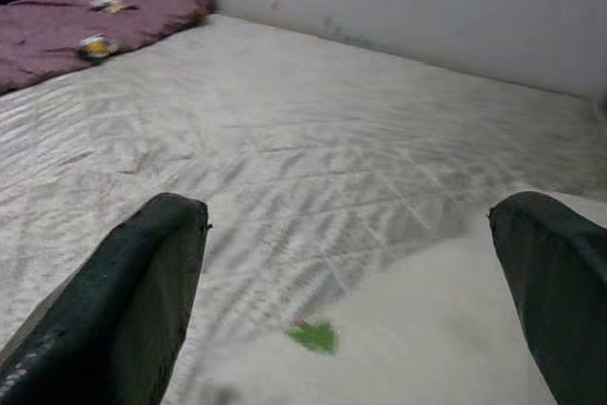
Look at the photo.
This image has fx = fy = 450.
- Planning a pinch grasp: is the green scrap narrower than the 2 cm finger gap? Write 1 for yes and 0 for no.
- 0
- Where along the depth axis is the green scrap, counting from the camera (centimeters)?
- 37.0 cm
